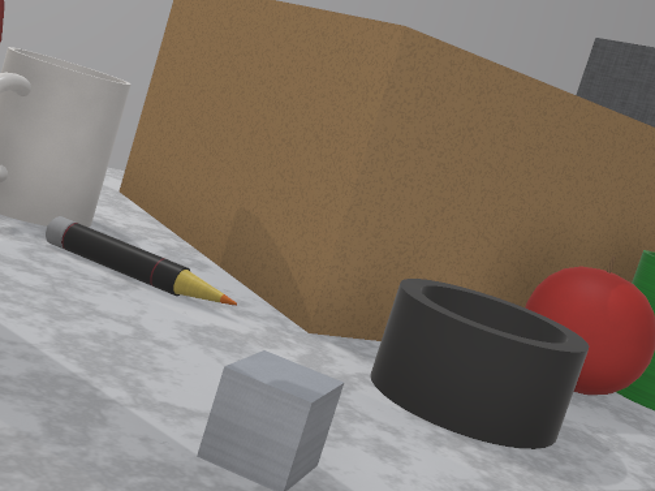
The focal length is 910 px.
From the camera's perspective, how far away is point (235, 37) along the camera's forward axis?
0.616 metres

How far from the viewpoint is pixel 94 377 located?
1.138ft

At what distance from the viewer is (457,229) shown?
0.526m

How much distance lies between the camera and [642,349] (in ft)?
1.665

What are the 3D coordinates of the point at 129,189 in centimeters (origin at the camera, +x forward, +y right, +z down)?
(71.8, -15.2, -4.3)

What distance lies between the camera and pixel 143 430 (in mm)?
313

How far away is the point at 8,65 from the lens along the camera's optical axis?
0.544m

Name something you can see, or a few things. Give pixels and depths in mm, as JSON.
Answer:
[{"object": "mug", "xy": [42, 138], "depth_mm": 539}, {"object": "marker", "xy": [130, 261], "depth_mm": 489}]

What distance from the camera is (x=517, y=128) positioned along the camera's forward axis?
0.526m

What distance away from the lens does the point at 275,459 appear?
0.970 ft

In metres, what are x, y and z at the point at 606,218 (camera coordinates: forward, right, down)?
(0.592, 0.185, -0.018)

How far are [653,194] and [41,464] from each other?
467 millimetres
